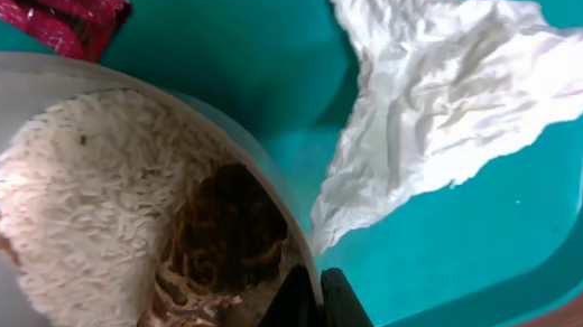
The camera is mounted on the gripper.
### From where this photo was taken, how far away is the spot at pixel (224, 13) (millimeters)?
Roughly 117 mm.

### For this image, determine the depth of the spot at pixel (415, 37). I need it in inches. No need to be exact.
The spot at pixel (415, 37) sits about 4 in away.

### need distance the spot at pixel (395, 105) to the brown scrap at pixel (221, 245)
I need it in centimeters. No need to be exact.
About 7 cm apart.

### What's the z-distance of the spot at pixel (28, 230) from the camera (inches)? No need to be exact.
It's about 5 in away.

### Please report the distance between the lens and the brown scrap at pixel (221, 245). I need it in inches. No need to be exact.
It's 4 in away.

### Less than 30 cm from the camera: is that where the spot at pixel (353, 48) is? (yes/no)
yes

